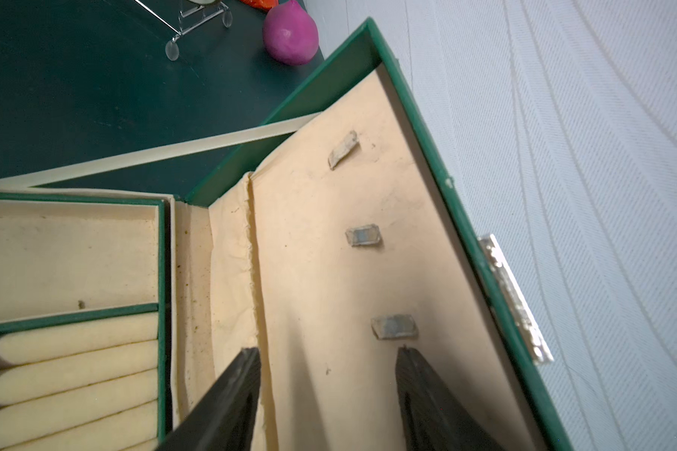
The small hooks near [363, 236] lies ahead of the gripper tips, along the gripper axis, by 3.8 centimetres.
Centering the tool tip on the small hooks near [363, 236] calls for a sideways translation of 1.7 centimetres right.
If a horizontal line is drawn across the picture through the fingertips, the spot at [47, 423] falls below it.
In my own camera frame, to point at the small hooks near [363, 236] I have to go up.
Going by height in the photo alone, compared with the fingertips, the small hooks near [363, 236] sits higher.
